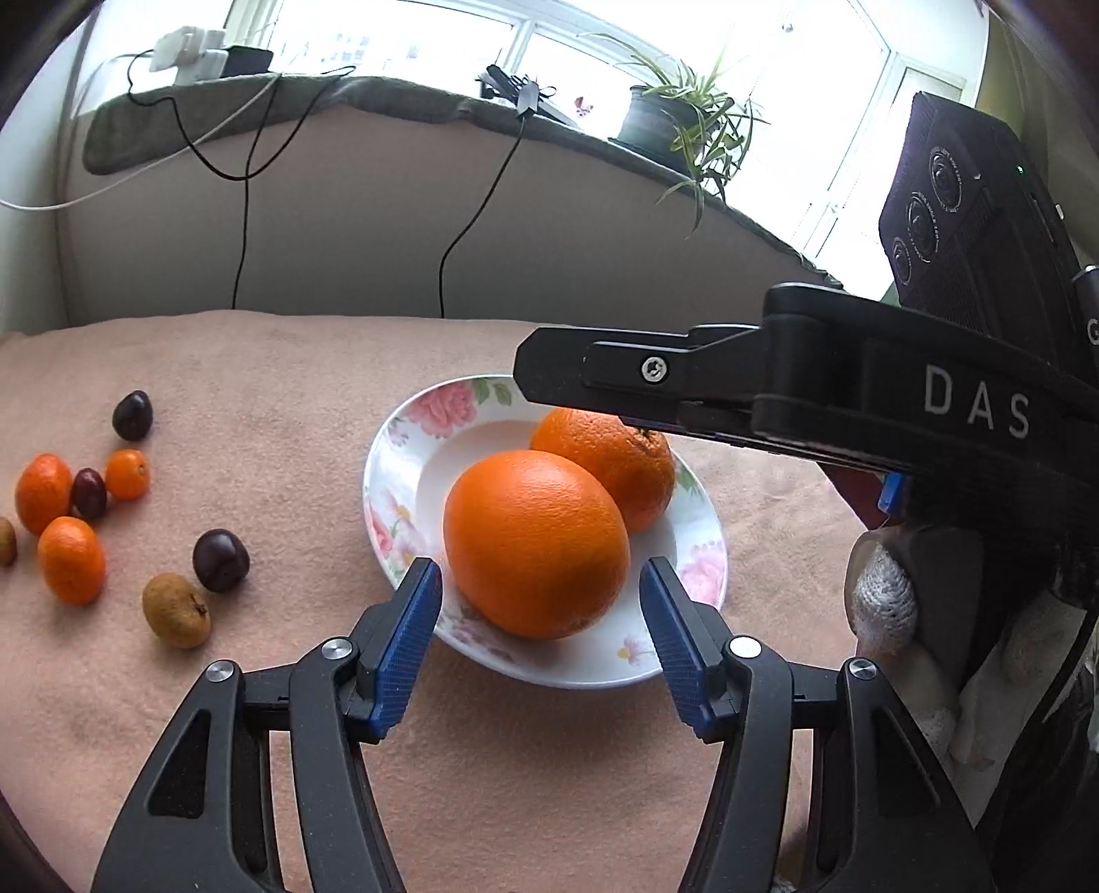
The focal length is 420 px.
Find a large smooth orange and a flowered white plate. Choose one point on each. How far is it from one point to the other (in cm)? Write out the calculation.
Large smooth orange: at (536, 540), depth ≈ 13.0 cm
Flowered white plate: at (455, 423), depth ≈ 22.0 cm
Gap across the image ≈ 6.2 cm
Depth gap = 22.0 - 13.0 = 9.0 cm
Distance = sqrt(gap across the image^2 + depth gap^2) = sqrt(6.2^2 + 9.0^2) = 10.9 cm
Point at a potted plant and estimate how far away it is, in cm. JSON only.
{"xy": [685, 106], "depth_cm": 36.6}
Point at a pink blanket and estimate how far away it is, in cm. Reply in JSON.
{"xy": [501, 782], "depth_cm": 11.9}
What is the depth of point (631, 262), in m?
0.524
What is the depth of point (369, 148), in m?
0.301
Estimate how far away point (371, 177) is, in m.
0.323
